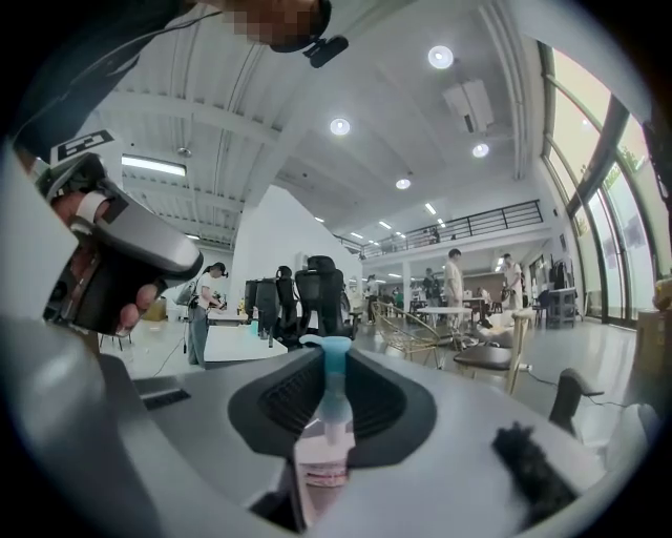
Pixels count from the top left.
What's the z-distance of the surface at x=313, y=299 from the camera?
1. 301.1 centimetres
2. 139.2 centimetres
2.

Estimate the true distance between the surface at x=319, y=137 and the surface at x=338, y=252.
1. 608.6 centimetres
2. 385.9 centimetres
2.

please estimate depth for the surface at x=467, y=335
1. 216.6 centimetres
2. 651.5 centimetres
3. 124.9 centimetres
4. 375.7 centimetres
1.

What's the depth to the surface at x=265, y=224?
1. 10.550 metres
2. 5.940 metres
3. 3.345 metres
3.

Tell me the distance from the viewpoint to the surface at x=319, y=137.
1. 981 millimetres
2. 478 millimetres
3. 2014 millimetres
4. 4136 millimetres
4.

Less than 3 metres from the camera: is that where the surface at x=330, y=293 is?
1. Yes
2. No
1.

